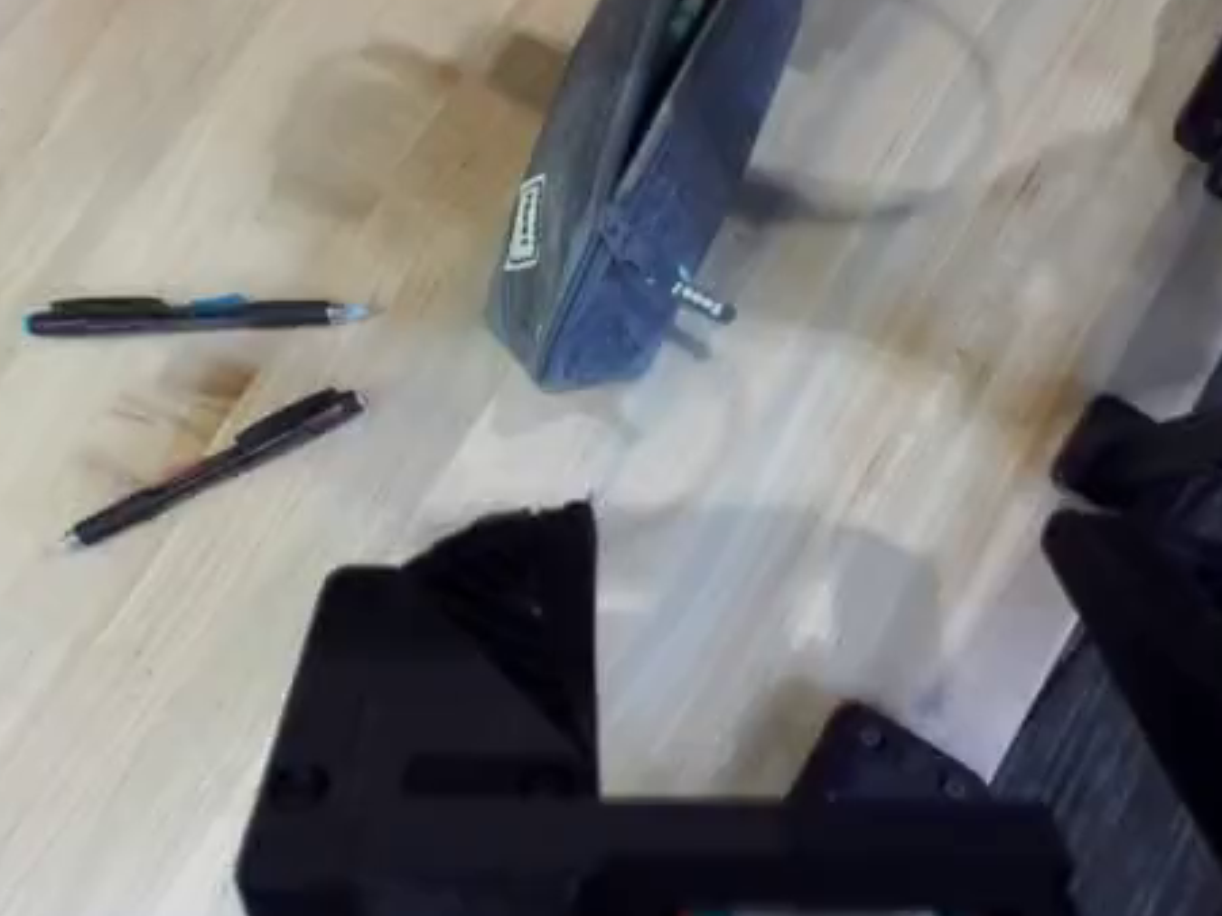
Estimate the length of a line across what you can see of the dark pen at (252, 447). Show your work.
Physical size: about 13.5 cm
Endpoints: (65, 541), (358, 394)
Size in pixels = sqrt((358 - 65)^2 + (541 - 394)^2) = 328 px
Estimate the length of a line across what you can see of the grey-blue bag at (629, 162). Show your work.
Physical size: about 8.1 cm
Endpoints: (539, 142), (734, 186)
Size in pixels = sqrt((734 - 539)^2 + (186 - 142)^2) = 200 px
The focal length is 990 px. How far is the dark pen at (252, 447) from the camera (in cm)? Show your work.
Depth = focal length * physical size / size in pixels = 990 * 13.5 / 328 = 40.7 cm
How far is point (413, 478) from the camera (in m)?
0.42
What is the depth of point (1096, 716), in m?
1.26
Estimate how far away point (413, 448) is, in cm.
42.7
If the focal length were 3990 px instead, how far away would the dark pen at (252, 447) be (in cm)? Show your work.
Depth = focal length * physical size / size in pixels = 3990 * 13.5 / 328 = 164.2 cm
